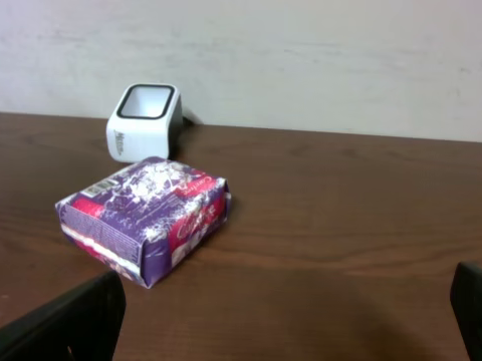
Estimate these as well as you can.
Q: How far apart sideways are the gripper tips and the purple snack pack, and in what direction? (Unit: inches) Digits only. Use signs: + is left.
A: +4.9
Q: Tell me the sideways offset of the white barcode scanner relative to the end effector. (Unit: inches) Digits only. Count left as positive.
A: +7.6
Q: What depth does the camera see the white barcode scanner at? (Unit: inches) Digits only.
A: 17.9
